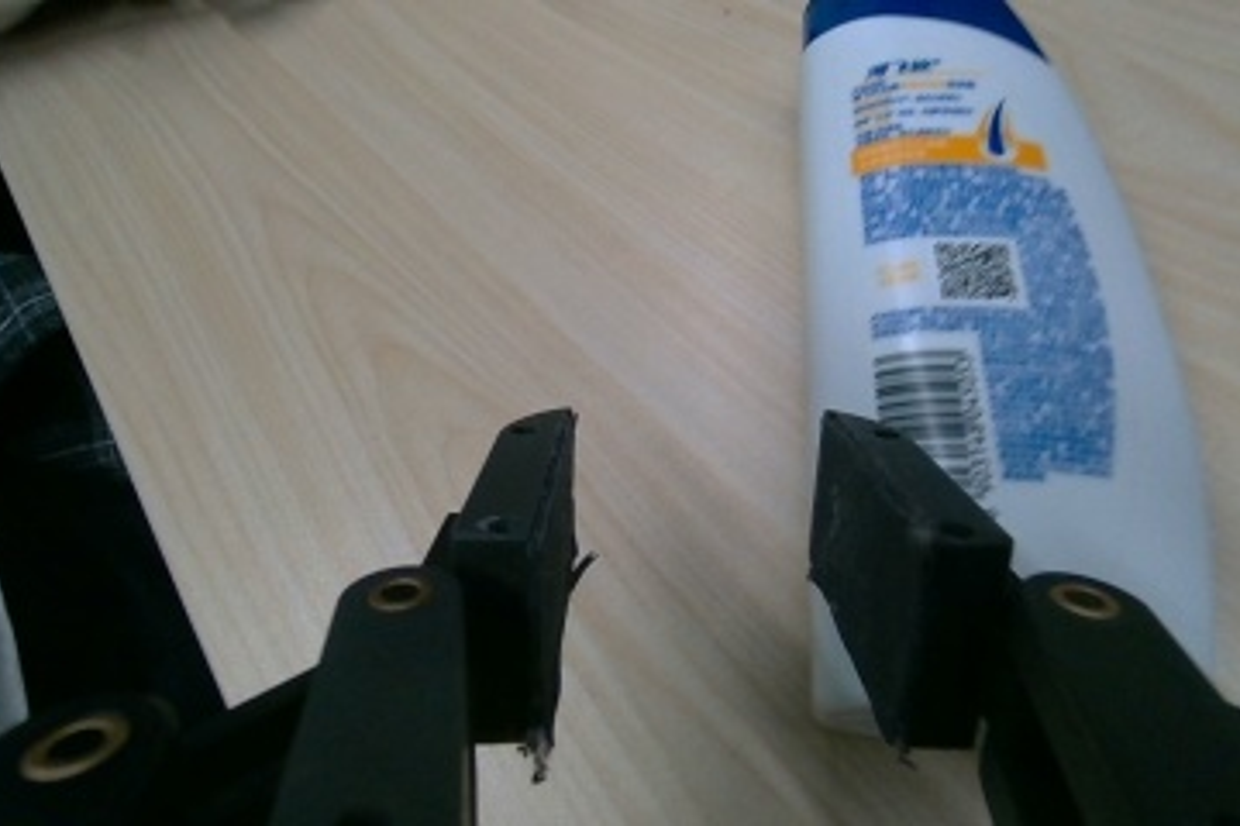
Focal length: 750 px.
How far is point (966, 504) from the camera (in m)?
0.07
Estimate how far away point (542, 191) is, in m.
0.21
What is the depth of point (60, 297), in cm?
23.9
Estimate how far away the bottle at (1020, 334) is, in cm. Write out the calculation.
Actual span ≈ 5.8 cm
Endpoints: (811, 344), (1162, 328)
Span in pixels = √((1162 - 811)² + (344 - 328)²) = 351 px
Distance = focal length · actual span / span in pixels = 750 · 5.8 / 351 = 12.4 cm
